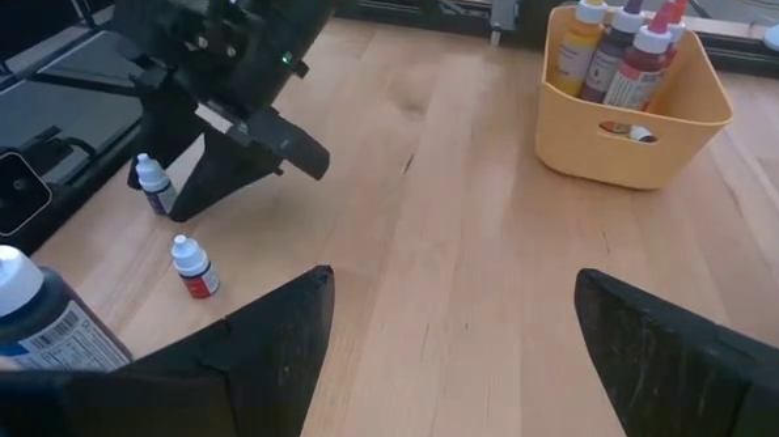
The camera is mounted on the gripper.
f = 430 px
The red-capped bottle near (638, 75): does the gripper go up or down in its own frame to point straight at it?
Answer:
up
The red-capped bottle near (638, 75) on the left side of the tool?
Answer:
no
